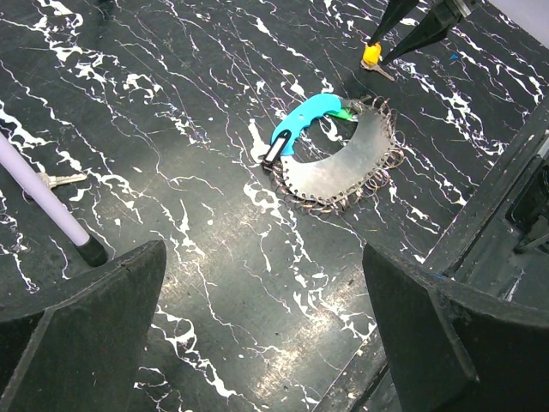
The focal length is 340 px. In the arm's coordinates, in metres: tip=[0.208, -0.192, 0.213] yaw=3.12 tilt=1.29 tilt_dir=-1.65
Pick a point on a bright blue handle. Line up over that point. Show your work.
Bright blue handle: at (322, 103)
Going straight down, the gripper lands at: (226, 305)
Offset right in the picture ≈ 0.104 m
Offset up in the picture ≈ 0.244 m
Picture right, in the arm's axes = (cos(yaw), sin(yaw)) = (cos(3.12), sin(3.12)) = (-1.000, 0.022)
Picture up, in the arm's axes = (-sin(yaw), cos(yaw)) = (-0.022, -1.000)
Move = offset right * picture right + offset up * picture up = 0.104 * (-1.000, 0.022) + 0.244 * (-0.022, -1.000) = (-0.109, -0.242) m
New position = tip + move = (0.208, -0.192) + (-0.109, -0.242) = (0.099, -0.434) m
Distance to move = sqrt((-0.109)^2 + (-0.242)^2) = 0.265 m
Lined up before the move (within 0.02 m)? 0.265 >= 0.02, so no
